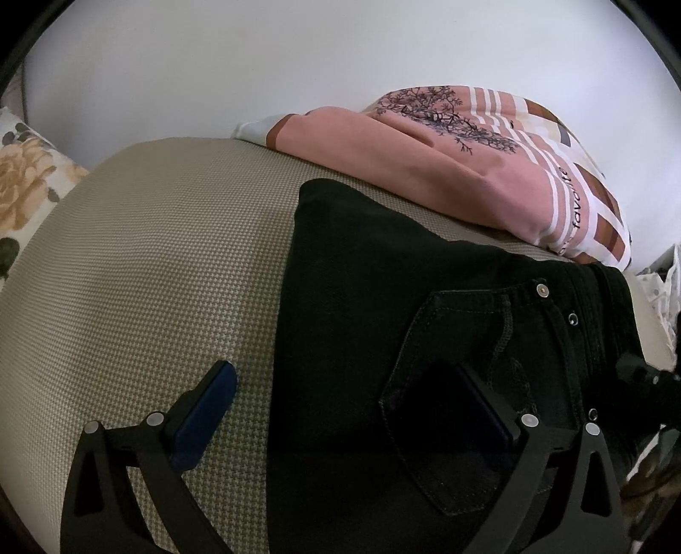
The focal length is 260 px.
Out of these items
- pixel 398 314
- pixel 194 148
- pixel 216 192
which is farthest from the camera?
pixel 194 148

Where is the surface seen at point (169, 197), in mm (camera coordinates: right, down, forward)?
(-143, -73, 172)

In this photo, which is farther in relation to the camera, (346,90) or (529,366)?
(346,90)

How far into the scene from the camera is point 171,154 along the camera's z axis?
8.36 inches

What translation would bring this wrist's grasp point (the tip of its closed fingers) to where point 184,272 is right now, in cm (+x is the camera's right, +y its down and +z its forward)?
(-9.4, -4.3, 0.6)

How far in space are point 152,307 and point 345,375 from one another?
11.4cm

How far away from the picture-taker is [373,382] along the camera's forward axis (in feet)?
0.28

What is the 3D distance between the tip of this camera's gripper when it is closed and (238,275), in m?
0.07

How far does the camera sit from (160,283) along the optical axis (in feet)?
0.42

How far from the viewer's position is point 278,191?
7.89 inches

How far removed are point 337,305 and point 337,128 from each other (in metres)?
0.20

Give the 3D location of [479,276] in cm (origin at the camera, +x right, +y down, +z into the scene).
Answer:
(6.4, -0.4, 11.1)

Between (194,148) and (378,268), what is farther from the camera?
(194,148)

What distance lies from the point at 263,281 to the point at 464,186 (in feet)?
0.59

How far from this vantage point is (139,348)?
0.337 ft

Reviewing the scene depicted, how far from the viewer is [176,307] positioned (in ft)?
0.40

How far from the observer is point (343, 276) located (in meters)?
0.10

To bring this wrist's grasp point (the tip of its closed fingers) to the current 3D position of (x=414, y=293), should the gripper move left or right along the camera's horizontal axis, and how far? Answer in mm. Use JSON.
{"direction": "right", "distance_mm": 29}

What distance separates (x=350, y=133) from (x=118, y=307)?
23.0 centimetres

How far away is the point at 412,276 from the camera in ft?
0.35

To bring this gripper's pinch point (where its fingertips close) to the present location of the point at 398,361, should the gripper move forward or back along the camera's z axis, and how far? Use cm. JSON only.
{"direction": "back", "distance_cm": 4.0}

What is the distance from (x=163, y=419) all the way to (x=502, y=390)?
125 millimetres

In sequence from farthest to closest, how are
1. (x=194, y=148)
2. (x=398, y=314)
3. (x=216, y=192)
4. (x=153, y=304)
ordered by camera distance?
1. (x=194, y=148)
2. (x=216, y=192)
3. (x=153, y=304)
4. (x=398, y=314)

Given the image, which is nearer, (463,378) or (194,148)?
(463,378)

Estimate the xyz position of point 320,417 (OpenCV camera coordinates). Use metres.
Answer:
(-0.007, 0.043, 0.078)

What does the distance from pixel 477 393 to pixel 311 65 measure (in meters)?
0.40

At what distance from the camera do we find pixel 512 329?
99mm
